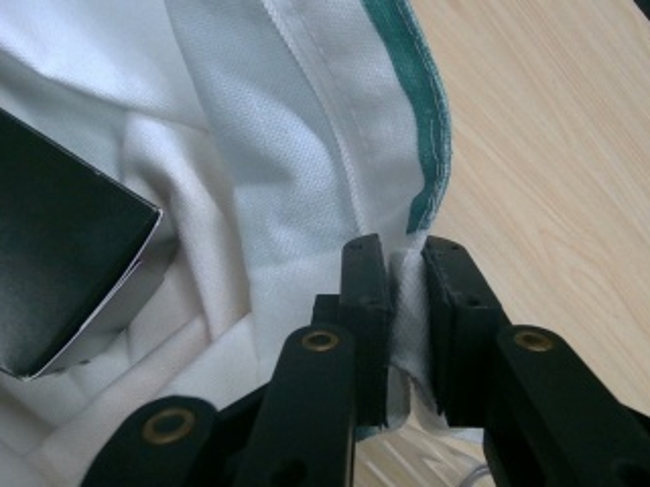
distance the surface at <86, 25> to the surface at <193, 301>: 10.1 centimetres
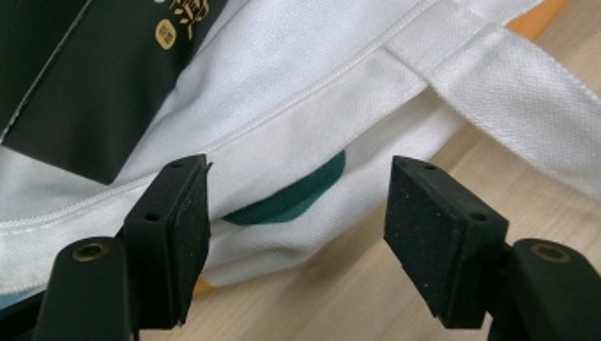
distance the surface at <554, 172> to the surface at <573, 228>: 2.7 centimetres
